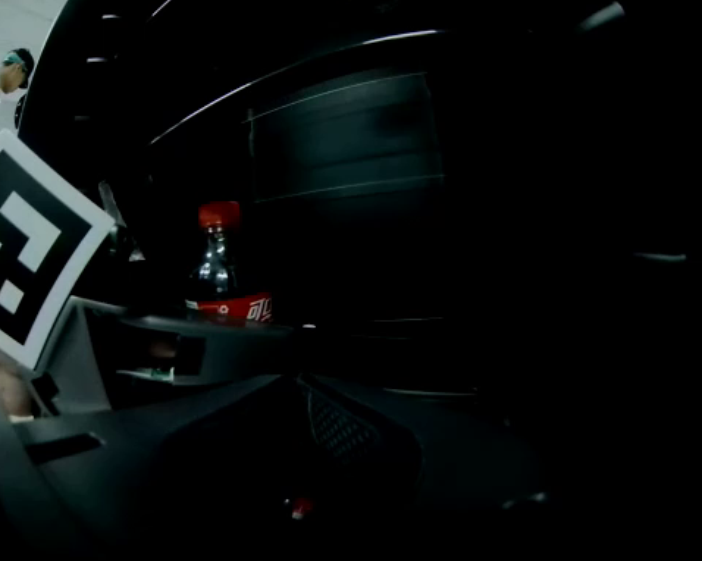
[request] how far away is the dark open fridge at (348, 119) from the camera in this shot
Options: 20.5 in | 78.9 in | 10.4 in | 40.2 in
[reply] 10.4 in
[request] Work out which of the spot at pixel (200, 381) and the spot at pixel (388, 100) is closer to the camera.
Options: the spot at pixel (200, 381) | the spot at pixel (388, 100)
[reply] the spot at pixel (200, 381)
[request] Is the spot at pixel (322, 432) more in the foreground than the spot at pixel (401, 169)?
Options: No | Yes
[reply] Yes
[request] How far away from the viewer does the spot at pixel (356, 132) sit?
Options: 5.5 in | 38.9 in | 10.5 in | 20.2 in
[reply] 10.5 in
